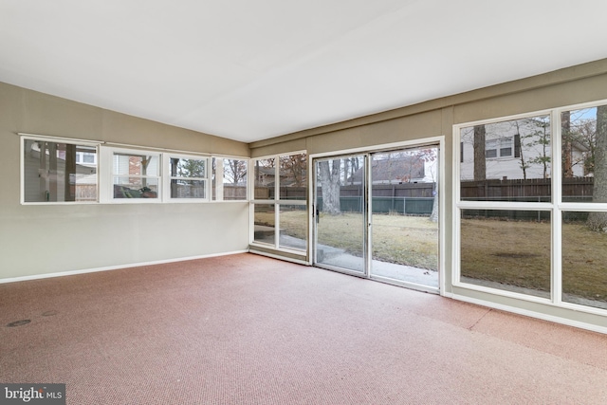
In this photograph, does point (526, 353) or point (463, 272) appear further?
point (463, 272)

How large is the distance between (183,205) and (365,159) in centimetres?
375

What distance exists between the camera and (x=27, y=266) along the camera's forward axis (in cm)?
438

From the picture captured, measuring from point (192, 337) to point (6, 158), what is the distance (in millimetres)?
4117

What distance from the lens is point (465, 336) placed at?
105 inches

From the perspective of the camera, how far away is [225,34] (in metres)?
2.65

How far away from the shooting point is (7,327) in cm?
277

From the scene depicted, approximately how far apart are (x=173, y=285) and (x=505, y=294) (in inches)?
170

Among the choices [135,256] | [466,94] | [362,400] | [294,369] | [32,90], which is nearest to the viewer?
[362,400]

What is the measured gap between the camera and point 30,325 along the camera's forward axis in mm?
2822

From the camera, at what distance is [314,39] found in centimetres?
263

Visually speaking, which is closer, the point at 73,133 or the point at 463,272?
the point at 463,272

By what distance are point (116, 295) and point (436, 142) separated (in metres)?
4.72

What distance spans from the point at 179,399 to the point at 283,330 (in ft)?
3.70

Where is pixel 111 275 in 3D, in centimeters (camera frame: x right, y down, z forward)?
(-316, 120, 470)

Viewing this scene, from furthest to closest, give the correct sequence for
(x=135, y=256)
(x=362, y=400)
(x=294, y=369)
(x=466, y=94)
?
(x=135, y=256), (x=466, y=94), (x=294, y=369), (x=362, y=400)

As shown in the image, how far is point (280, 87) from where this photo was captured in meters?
3.71

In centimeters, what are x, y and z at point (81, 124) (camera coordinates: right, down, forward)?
(-369, -129, 473)

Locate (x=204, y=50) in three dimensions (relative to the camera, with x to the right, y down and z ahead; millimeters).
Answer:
(-1027, -1572, 2961)

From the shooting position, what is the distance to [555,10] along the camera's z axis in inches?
82.1

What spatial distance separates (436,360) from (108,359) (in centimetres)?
258

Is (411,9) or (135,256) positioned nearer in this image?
(411,9)

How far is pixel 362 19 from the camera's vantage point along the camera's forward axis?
2326 millimetres
